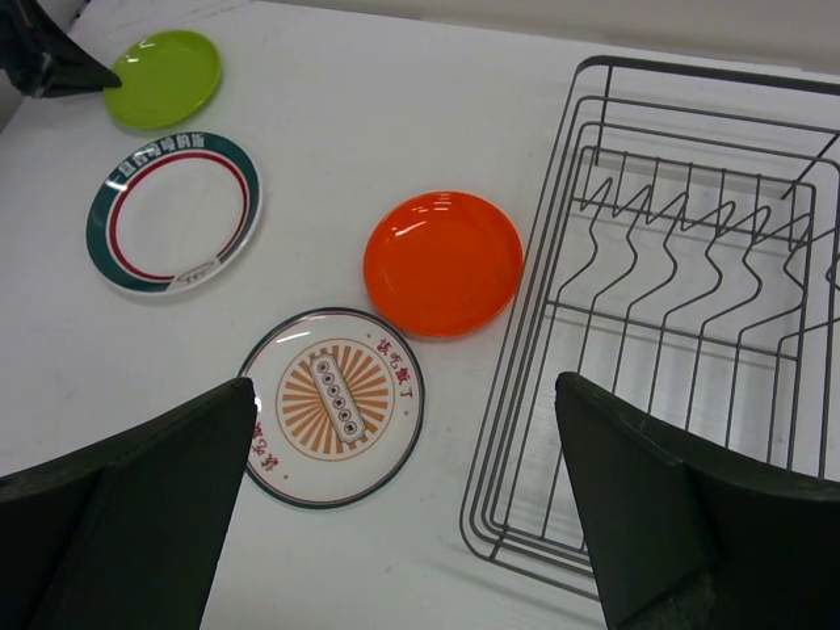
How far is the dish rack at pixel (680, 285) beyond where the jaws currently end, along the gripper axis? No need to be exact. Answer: 0.24m
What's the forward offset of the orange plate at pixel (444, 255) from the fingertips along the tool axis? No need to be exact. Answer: 0.29m
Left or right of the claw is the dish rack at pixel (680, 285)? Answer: Right
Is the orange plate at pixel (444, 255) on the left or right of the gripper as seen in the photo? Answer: Right
